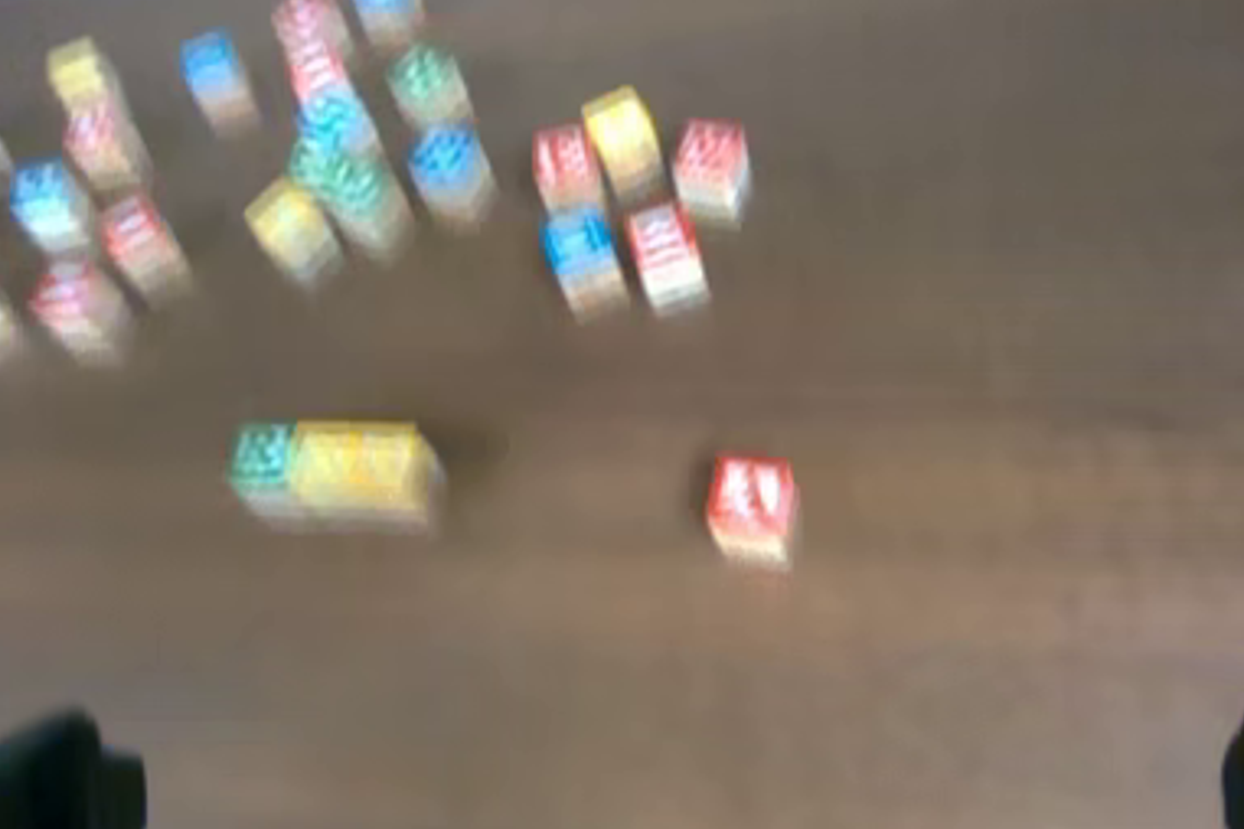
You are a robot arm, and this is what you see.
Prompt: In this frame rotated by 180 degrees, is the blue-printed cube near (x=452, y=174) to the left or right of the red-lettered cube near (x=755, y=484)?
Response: right

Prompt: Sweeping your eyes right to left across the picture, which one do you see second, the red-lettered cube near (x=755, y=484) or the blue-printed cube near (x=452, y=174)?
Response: the blue-printed cube

